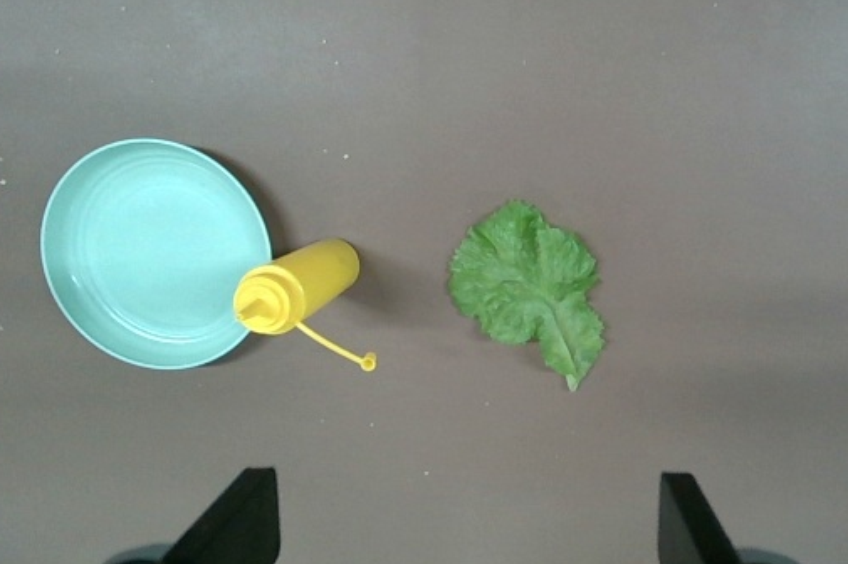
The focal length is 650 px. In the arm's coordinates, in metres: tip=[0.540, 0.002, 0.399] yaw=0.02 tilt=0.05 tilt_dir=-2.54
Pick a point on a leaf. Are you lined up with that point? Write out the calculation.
Leaf: at (523, 274)
Going straight down, the gripper lands at: (519, 257)
Error right in the picture ≈ 0.004 m
Error up in the picture ≈ -0.014 m
Picture right, in the arm's axes = (cos(yaw), sin(yaw)) = (cos(0.02), sin(0.02)) = (1.000, 0.020)
Picture up, in the arm's axes = (-sin(yaw), cos(yaw)) = (-0.020, 1.000)
Move = error right × picture right + error up × picture up = 0.004 × (1.000, 0.020) + (-0.014) × (-0.020, 1.000) = (0.004, -0.014) m
New position = tip + move = (0.540, 0.002) + (0.004, -0.014) = (0.544, -0.012) m
Distance to move = √(0.004² + (-0.014)²) = 0.015 m
Lined up (within 0.02 m)? 0.015 < 0.02, so yes
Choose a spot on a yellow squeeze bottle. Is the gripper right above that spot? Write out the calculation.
Yellow squeeze bottle: at (287, 289)
Going straight down, the gripper lands at: (519, 257)
Error right in the picture ≈ -0.144 m
Error up in the picture ≈ 0.000 m
Picture right, in the arm's axes = (cos(yaw), sin(yaw)) = (cos(0.02), sin(0.02)) = (1.000, 0.020)
Picture up, in the arm's axes = (-sin(yaw), cos(yaw)) = (-0.020, 1.000)
Move = error right × picture right + error up × picture up = -0.144 × (1.000, 0.020) + 0.000 × (-0.020, 1.000) = (-0.144, -0.003) m
New position = tip + move = (0.540, 0.002) + (-0.144, -0.003) = (0.396, -0.001) m
Distance to move = √((-0.144)² + (-0.003)²) = 0.144 m
Lined up (within 0.02 m)? 0.144 ≥ 0.02, so no
